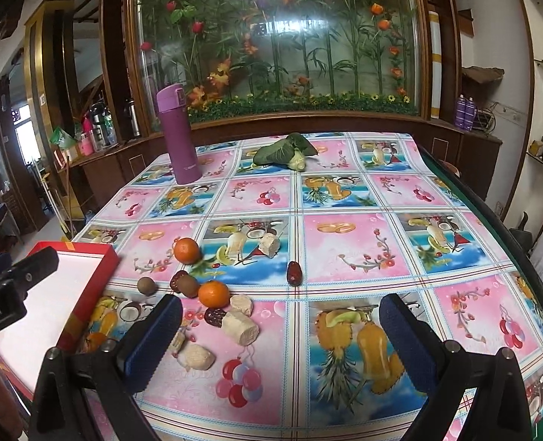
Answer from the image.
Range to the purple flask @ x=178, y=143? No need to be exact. Roughly 18 in from the viewpoint.
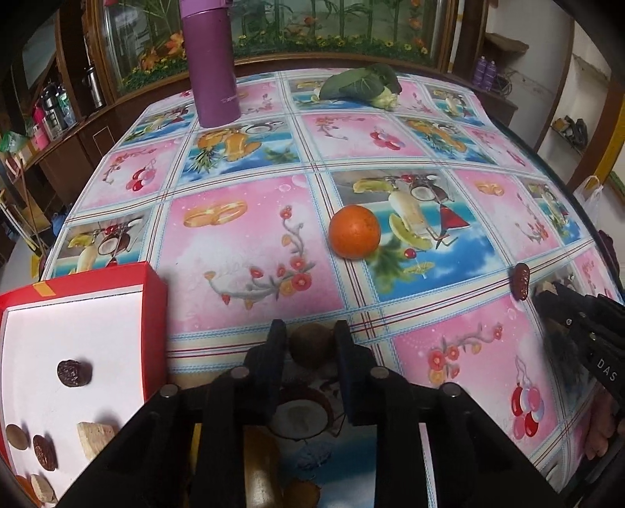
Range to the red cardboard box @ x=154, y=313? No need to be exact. Roughly 4 in from the viewpoint.
